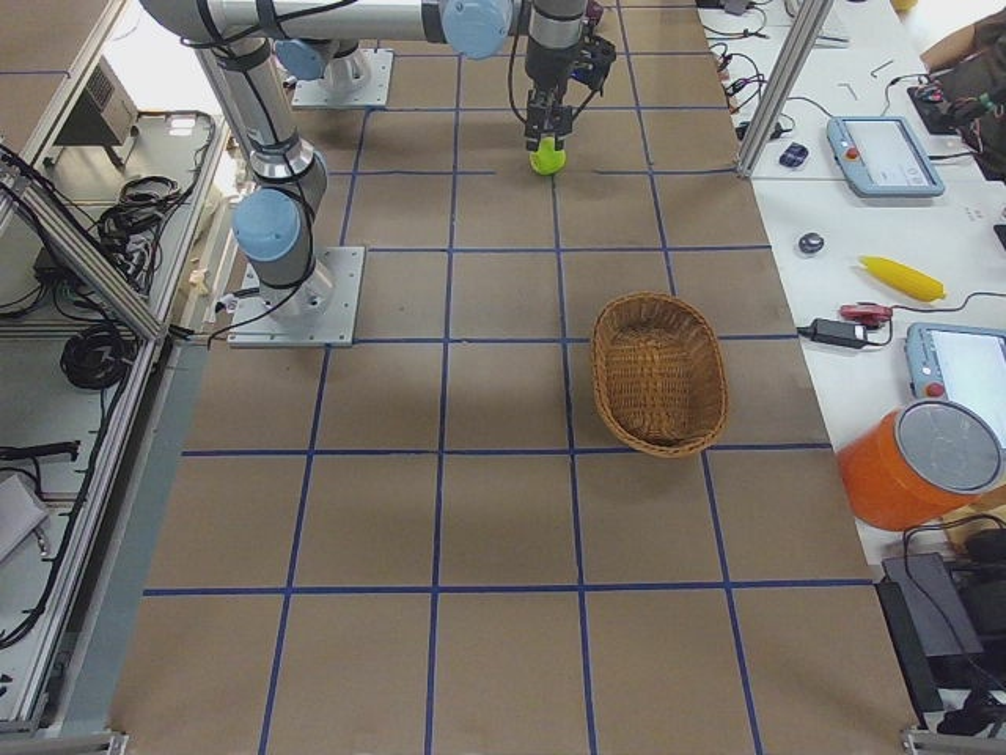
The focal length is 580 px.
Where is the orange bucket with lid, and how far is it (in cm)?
(903, 464), 91.9 cm
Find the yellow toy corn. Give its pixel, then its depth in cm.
(898, 276), 130.5 cm
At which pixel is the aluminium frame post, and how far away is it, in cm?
(745, 165), 137.5 cm
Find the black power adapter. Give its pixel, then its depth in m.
(846, 334), 1.254 m
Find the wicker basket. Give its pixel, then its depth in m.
(668, 398), 1.096 m
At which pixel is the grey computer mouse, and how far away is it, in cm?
(811, 241), 139.0 cm
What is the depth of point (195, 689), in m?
0.874
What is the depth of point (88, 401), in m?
1.856
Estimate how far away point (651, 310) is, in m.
1.167
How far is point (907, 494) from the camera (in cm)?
93.4
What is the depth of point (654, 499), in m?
1.018
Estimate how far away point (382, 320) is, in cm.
121.3
